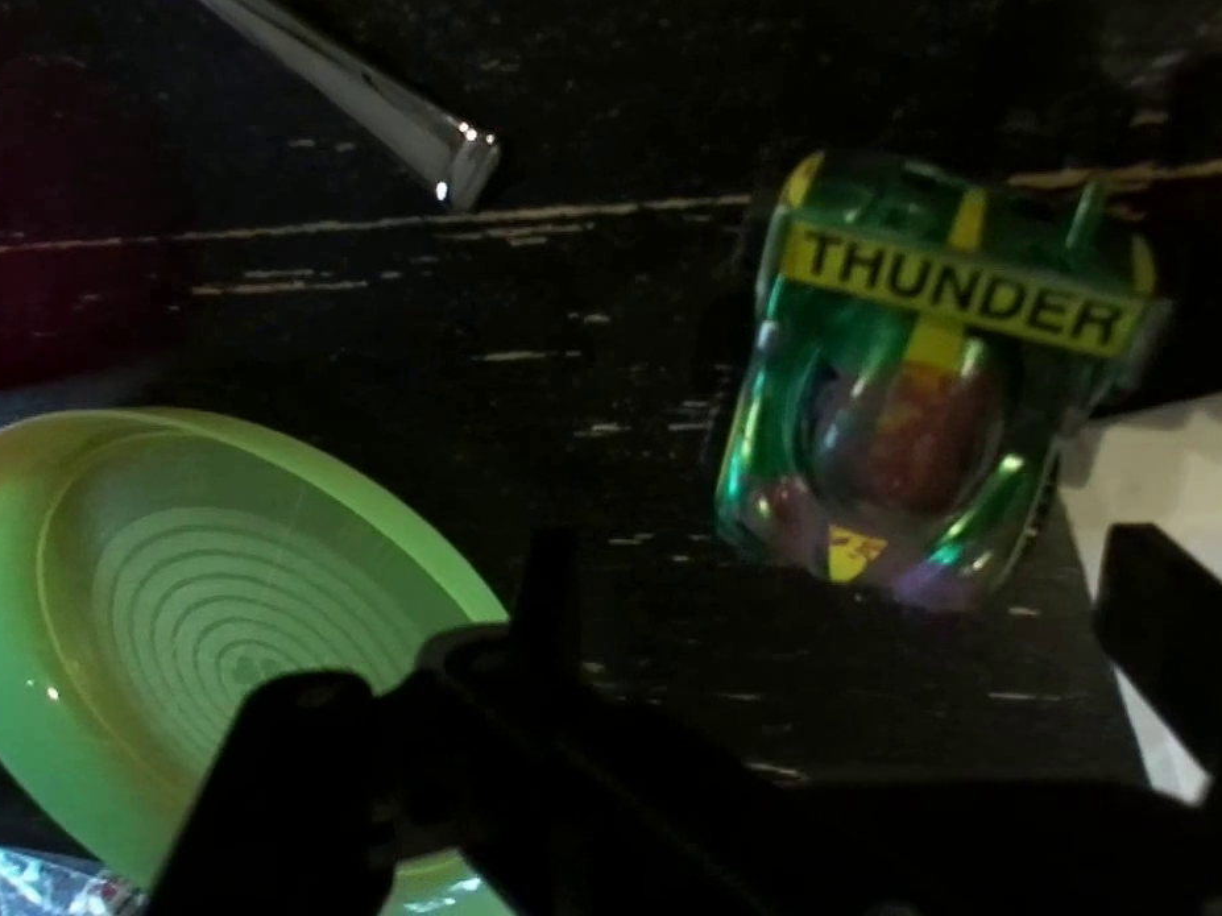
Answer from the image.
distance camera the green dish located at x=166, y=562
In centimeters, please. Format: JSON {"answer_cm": 25.3}
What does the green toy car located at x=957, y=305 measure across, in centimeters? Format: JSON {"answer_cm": 4.7}
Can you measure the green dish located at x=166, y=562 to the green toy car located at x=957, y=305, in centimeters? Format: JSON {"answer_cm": 21.5}
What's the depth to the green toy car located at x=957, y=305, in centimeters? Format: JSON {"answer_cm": 12.9}
